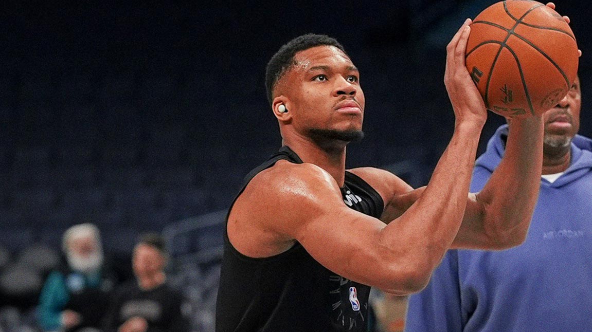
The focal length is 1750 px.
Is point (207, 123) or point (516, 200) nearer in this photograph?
point (516, 200)

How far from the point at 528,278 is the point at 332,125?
158cm

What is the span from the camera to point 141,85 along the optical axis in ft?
82.8

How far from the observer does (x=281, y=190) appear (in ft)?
16.8

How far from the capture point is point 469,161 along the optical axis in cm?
486

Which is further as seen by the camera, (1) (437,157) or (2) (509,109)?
(1) (437,157)

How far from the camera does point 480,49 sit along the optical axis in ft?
16.8

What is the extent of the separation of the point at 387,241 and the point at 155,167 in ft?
64.8

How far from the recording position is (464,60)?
519 centimetres

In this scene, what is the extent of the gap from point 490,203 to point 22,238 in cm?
1698

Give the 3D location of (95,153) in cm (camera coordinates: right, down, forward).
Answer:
(-278, -17, 2432)

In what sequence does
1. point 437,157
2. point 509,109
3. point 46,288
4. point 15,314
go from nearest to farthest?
point 509,109 → point 46,288 → point 15,314 → point 437,157

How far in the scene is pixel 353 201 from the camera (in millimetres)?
5968

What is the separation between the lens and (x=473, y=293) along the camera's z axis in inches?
279

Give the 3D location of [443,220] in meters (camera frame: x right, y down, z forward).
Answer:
(0.39, 0.14, 4.65)

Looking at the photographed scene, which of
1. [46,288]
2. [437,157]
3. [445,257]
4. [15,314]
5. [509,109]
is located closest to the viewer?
[509,109]

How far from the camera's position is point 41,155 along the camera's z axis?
2413 centimetres

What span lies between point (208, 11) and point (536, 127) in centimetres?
2054

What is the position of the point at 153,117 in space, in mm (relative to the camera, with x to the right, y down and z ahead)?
(-2036, -685, 24895)

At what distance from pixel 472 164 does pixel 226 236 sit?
101cm

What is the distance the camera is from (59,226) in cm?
2285

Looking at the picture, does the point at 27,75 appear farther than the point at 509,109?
Yes

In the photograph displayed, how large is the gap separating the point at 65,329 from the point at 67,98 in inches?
418
